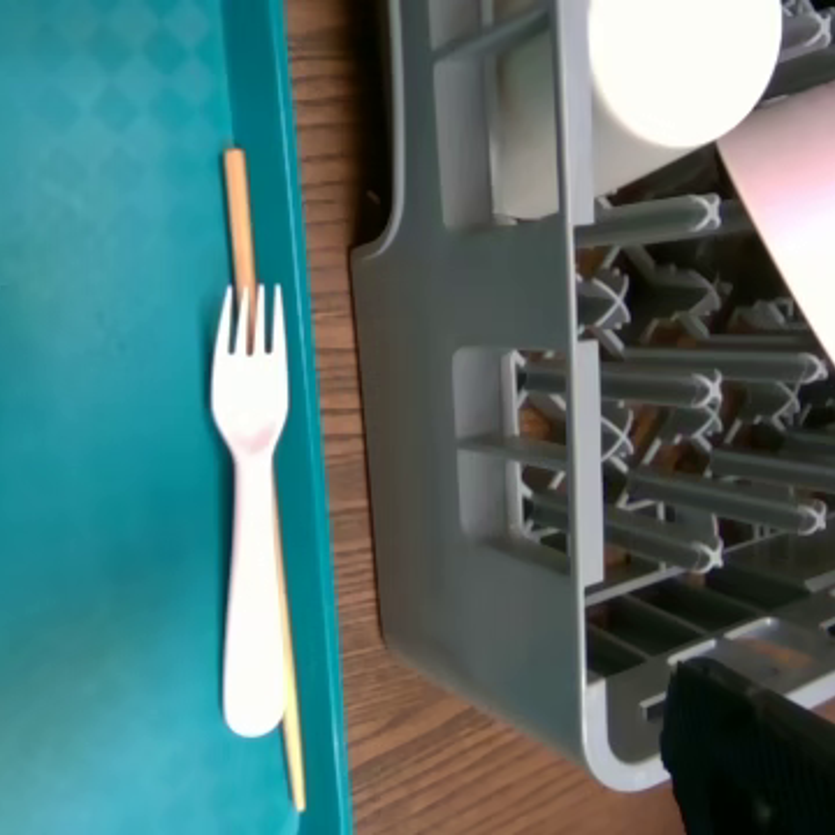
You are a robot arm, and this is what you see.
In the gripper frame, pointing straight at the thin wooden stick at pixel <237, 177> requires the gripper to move up.
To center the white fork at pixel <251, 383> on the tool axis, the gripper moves 1.9 cm left and 2.7 cm down.
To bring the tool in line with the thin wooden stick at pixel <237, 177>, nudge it left.
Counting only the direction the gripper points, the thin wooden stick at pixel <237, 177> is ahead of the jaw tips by 18.5 cm.
